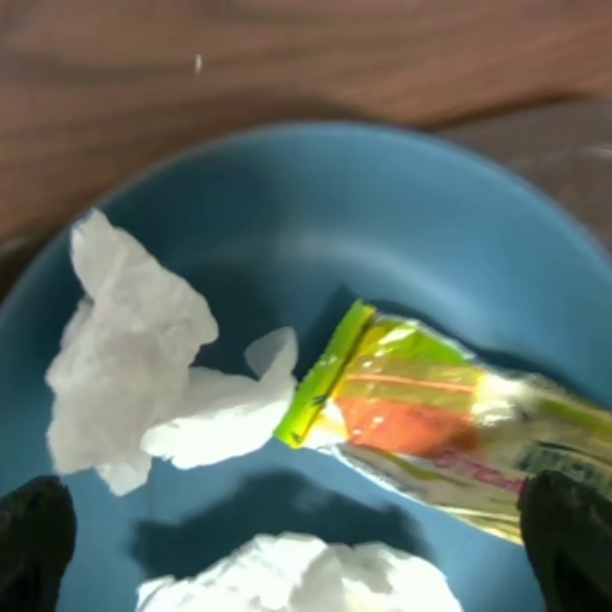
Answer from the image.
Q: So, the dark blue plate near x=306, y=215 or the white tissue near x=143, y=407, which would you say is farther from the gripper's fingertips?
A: The dark blue plate.
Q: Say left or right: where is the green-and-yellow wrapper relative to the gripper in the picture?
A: Right.
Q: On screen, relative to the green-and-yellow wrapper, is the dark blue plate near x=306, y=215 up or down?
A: Up.
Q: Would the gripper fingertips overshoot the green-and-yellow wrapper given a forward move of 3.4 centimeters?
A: No.
